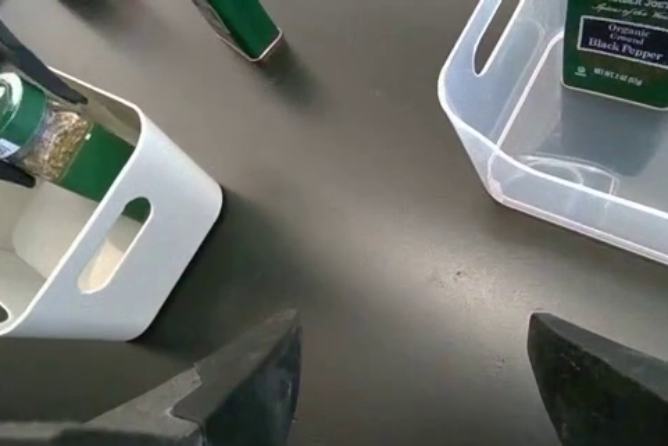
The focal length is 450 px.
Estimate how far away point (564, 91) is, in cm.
24.7
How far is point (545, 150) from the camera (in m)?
0.24
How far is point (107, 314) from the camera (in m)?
0.25
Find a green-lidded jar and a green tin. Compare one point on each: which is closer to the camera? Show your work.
Green-lidded jar: pixel (22, 129), depth ~ 22.7 cm
Green tin: pixel (636, 40), depth ~ 19.9 cm
Comparison: 19.9 < 22.7
Closer: green tin
